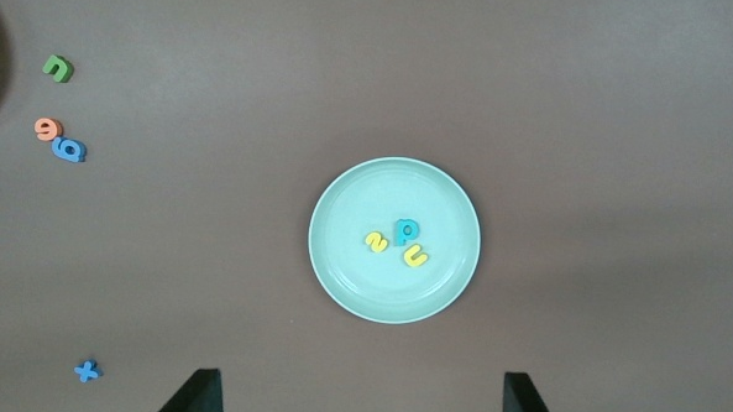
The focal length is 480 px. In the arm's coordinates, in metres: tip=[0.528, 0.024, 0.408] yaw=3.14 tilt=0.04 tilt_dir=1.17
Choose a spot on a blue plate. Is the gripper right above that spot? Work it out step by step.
Blue plate: at (402, 199)
Going straight down, the gripper lands at: (391, 206)
Error right in the picture ≈ 0.013 m
Error up in the picture ≈ 0.008 m
Picture right, in the arm's axes = (cos(yaw), sin(yaw)) = (cos(3.14), sin(3.14)) = (-1.000, 0.002)
Picture up, in the arm's axes = (-sin(yaw), cos(yaw)) = (-0.002, -1.000)
Move = error right × picture right + error up × picture up = 0.013 × (-1.000, 0.002) + 0.008 × (-0.002, -1.000) = (-0.013, -0.008) m
New position = tip + move = (0.528, 0.024) + (-0.013, -0.008) = (0.515, 0.016) m
Length of the move = √((-0.013)² + (-0.008)²) = 0.015 m
Lined up (within 0.02 m)? 0.015 < 0.02, so yes
